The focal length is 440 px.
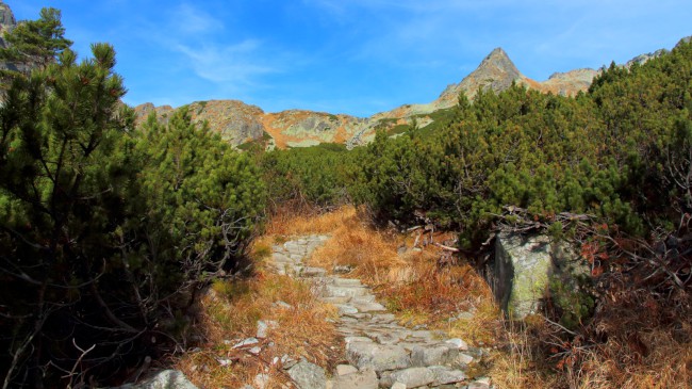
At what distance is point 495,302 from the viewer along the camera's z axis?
4867mm

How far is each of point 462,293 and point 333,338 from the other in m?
1.79

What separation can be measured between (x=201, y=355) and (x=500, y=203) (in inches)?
139

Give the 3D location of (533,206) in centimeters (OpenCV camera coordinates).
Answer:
(181, 11, 424)

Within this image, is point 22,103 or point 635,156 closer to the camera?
point 22,103

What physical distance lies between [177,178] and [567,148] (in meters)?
5.26

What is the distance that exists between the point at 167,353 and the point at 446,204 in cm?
446

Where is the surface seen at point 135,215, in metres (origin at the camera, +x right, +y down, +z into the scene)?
(-1.50, 0.15, 3.14)

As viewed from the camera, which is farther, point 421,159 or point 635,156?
point 421,159

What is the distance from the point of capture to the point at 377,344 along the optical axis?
429 cm

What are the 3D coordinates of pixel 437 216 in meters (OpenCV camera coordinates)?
(1.38, 0.34, 6.70)

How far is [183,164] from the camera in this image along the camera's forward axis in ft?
15.5

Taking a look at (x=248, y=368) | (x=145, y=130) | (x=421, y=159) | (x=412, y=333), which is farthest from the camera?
(x=421, y=159)

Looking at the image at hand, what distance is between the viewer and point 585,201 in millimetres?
3893

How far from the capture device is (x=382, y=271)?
253 inches

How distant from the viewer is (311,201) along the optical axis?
11.5 metres

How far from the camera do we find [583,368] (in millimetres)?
3049

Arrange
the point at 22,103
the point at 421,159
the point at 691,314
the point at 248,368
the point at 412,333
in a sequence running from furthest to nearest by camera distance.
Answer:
the point at 421,159 → the point at 412,333 → the point at 248,368 → the point at 691,314 → the point at 22,103

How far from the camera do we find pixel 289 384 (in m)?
3.53

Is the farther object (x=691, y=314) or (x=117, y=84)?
(x=691, y=314)

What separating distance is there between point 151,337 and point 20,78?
216 centimetres

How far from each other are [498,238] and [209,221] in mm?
3154

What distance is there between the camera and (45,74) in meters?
2.14
